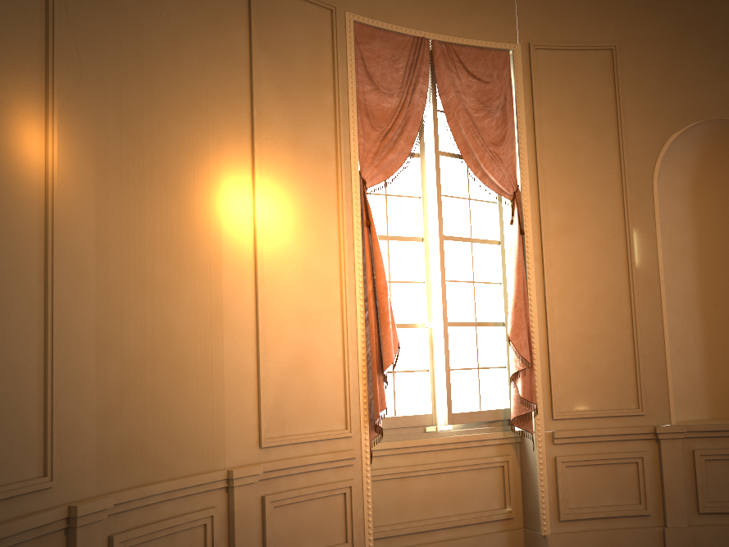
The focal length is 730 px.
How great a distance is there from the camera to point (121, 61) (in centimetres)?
354

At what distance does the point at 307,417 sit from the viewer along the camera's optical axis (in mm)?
4321

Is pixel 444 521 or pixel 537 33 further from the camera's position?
pixel 537 33

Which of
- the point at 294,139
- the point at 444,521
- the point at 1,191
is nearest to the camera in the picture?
the point at 1,191

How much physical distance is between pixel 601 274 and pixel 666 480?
1547 mm

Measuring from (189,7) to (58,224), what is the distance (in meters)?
1.58

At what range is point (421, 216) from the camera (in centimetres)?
527

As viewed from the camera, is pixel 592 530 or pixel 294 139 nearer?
pixel 294 139

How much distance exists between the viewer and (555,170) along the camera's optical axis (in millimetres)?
5418

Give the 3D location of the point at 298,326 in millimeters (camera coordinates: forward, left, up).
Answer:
(4361, 397, -320)

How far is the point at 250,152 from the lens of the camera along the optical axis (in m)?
4.26

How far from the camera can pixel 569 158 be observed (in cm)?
544

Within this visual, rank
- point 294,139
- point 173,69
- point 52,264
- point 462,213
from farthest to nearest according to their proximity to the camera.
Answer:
point 462,213 > point 294,139 > point 173,69 > point 52,264

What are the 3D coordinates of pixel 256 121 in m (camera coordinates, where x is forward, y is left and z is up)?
(4.29, 0.63, 0.88)

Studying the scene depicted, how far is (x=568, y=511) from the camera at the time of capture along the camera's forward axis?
5.06 metres

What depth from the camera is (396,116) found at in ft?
16.3

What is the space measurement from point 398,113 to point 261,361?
1.99 meters

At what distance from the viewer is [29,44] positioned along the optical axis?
3.00m

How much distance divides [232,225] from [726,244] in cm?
394

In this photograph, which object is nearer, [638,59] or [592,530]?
[592,530]

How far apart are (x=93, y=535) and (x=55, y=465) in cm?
36

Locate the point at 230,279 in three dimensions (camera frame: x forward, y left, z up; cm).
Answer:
(402, 73, -3)

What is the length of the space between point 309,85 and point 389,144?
0.68m
